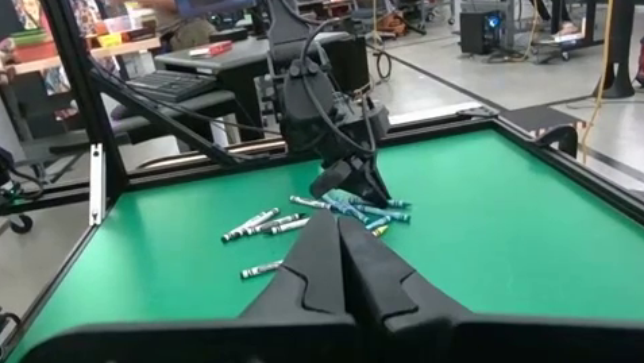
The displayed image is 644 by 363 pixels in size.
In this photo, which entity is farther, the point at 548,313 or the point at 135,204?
the point at 135,204

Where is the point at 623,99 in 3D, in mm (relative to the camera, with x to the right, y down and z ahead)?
(2428, -670, 3669)

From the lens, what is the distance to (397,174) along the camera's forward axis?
782 millimetres

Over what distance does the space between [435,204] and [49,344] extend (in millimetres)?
663

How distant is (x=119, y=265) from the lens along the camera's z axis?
0.639 meters

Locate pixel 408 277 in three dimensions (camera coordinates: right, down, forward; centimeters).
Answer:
(1.5, 1.6, 7.8)

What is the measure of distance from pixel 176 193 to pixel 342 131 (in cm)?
41.2

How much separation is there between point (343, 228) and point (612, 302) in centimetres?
45.7

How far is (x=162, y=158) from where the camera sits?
1043mm

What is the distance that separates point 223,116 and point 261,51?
260 millimetres

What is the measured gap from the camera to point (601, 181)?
639mm

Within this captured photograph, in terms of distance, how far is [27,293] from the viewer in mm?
2348

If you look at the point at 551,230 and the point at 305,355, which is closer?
the point at 305,355

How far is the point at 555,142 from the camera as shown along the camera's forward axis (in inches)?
30.37

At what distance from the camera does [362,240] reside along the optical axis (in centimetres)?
9.2

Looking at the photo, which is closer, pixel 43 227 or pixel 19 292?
pixel 19 292

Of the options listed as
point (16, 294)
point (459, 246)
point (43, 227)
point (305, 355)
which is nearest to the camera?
point (305, 355)

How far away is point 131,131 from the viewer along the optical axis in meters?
1.171

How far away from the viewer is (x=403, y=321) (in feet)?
0.213

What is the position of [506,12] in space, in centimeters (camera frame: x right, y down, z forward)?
(213.1, -195.4, 514.4)

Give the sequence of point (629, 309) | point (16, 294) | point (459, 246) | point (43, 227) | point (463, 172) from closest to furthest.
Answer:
point (629, 309) → point (459, 246) → point (463, 172) → point (16, 294) → point (43, 227)

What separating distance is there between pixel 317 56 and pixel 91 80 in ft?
1.491

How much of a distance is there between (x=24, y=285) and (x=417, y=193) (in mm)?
2575
